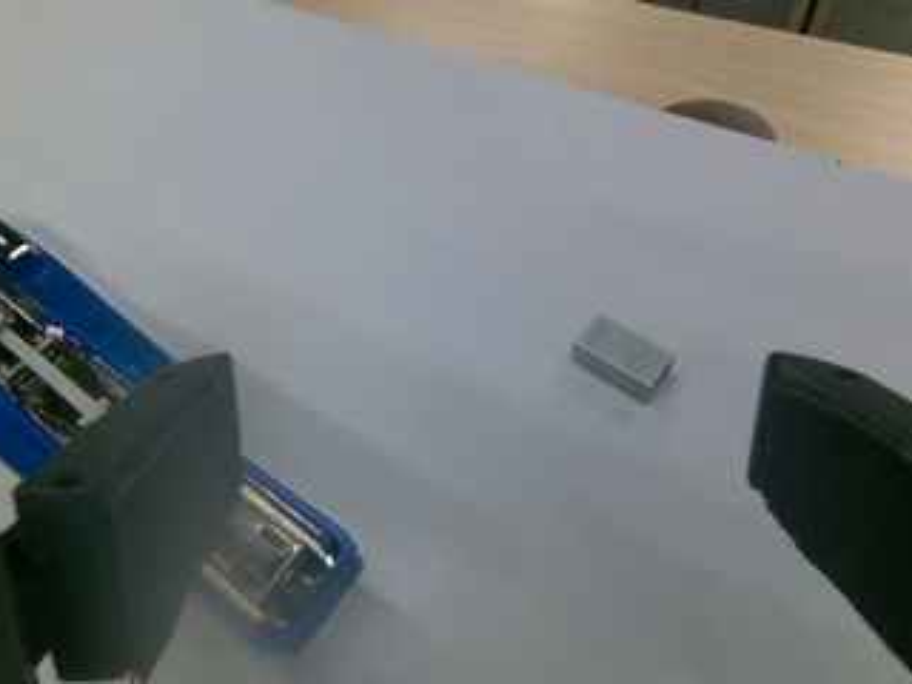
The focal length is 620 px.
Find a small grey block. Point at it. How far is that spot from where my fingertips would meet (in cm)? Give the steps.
Where the fingertips would meet: at (489, 388), depth ≈ 11.2 cm
Small grey block: at (617, 351), depth ≈ 16.7 cm
Forward = object depth − fingertip depth = 16.7 − 11.2 = 5.5 cm
Right of the fingertips ≈ 3.9 cm
Down from the fingertips ≈ -0.6 cm
Straight-line distance = √(forward² + right² + down²) = √(5.5² + 3.9² + (-0.6)²) = 6.8 cm
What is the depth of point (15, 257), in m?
0.206
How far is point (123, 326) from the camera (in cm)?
19.0
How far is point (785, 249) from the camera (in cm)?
18.6
